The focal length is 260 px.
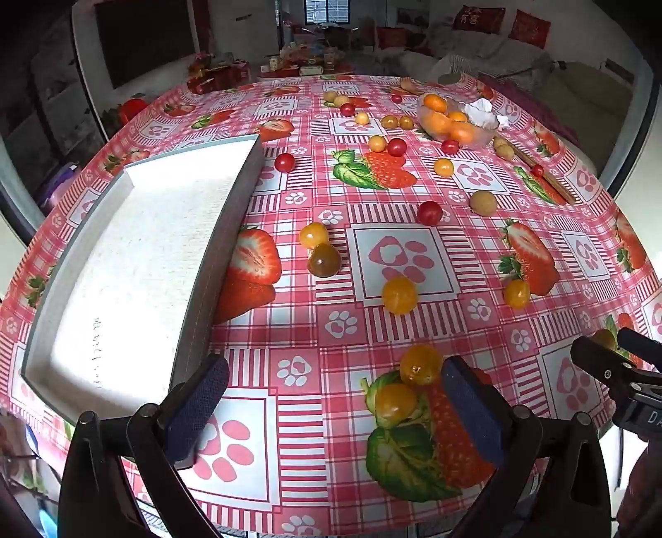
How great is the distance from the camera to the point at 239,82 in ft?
8.47

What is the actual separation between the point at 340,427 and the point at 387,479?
39mm

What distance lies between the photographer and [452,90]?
477 mm

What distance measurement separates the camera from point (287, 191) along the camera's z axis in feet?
0.73

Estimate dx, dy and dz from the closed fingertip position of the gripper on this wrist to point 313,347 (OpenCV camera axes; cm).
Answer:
(-1.1, 0.2, 1.6)

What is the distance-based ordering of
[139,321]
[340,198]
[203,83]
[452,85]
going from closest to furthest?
[139,321] → [340,198] → [452,85] → [203,83]

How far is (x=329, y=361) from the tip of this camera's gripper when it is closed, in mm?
15

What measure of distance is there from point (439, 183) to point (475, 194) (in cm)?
4.4

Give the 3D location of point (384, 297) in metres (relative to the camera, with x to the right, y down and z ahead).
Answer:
(0.030, 0.008, 0.148)

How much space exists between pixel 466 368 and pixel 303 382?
0.284 feet

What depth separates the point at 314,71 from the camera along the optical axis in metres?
1.23

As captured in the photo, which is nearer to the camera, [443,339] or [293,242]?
[443,339]

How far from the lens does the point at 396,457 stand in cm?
10.9

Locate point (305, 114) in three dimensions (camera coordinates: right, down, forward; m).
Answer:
(-0.044, -0.265, 0.338)

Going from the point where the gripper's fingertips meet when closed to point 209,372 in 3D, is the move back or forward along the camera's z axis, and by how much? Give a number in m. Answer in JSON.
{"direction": "back", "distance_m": 0.041}

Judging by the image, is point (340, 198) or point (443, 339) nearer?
point (443, 339)

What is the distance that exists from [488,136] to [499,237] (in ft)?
0.55

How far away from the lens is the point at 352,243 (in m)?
0.19

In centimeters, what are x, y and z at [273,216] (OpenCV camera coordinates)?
(-5.1, -5.6, 20.5)

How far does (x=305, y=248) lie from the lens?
18.5cm

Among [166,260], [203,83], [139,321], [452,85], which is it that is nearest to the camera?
[139,321]

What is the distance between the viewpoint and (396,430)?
0.12 metres

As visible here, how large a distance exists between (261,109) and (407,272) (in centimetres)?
40.0

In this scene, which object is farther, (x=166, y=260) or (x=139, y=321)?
(x=166, y=260)

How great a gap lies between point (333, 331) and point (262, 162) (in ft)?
0.64

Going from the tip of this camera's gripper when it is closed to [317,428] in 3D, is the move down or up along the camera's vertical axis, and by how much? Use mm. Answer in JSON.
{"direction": "down", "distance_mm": 42}

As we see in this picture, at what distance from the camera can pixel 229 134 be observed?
31.0 centimetres
